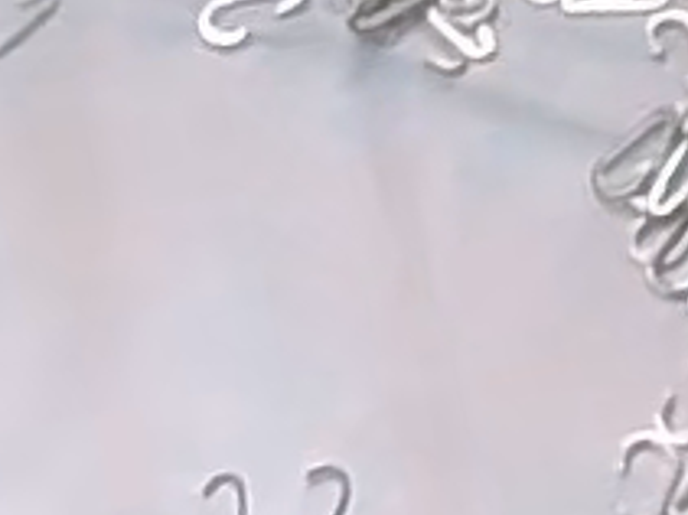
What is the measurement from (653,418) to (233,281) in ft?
0.43

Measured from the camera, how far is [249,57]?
594 millimetres

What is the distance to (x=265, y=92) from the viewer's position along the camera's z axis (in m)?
0.58

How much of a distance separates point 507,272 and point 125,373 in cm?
11.6

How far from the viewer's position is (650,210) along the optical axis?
54.7cm

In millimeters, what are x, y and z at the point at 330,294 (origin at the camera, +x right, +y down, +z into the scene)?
(-4, 11, 539)

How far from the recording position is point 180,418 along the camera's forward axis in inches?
20.53

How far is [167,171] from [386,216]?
71 mm

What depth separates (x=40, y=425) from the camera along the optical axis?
1.727 ft

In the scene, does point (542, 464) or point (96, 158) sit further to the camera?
point (96, 158)

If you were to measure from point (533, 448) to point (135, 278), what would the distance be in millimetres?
132

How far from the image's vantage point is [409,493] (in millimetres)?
503

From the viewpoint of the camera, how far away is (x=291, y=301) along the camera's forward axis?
54.0 cm

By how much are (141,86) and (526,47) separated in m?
0.12

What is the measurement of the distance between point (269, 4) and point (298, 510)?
183mm

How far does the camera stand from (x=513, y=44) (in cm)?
58.7

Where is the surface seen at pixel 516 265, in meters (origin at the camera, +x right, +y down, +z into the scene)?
(0.052, 0.002, 0.540)

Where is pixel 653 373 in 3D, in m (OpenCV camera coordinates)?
(0.089, 0.033, 0.517)

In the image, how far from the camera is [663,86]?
0.57 metres
